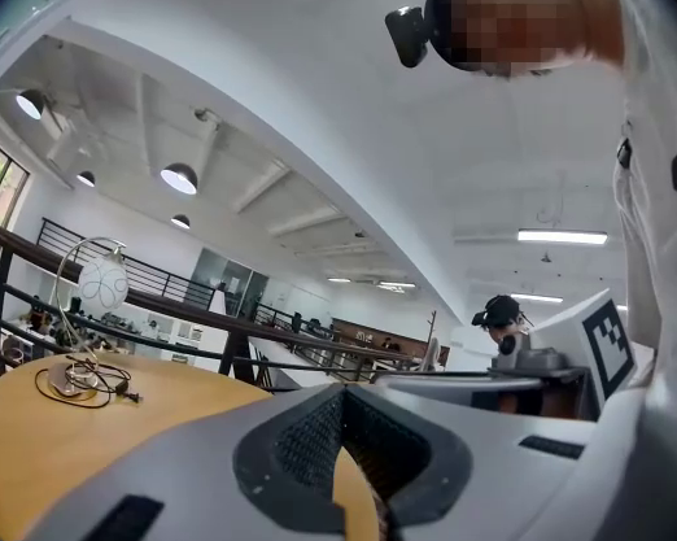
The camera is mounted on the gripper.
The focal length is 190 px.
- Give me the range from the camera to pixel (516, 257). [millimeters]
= 3292
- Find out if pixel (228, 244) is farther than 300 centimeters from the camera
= yep
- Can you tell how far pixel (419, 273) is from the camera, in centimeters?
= 265.1
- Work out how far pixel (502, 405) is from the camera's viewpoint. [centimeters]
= 7.1
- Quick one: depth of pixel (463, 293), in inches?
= 180.2
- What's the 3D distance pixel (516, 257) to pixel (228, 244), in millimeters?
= 7329
